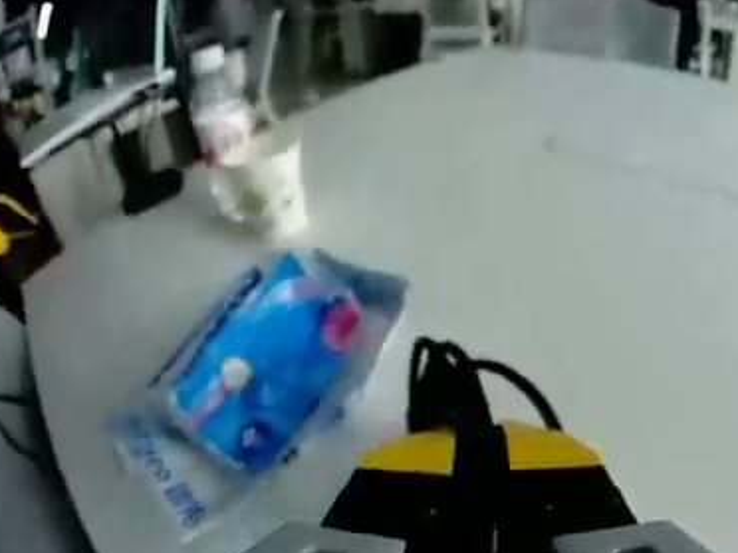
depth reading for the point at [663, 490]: 14.8 centimeters
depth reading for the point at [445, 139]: 49.9 centimeters
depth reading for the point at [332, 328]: 26.4 centimeters
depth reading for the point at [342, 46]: 376.5 centimeters
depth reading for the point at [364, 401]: 23.4 centimeters
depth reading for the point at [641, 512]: 14.5 centimeters
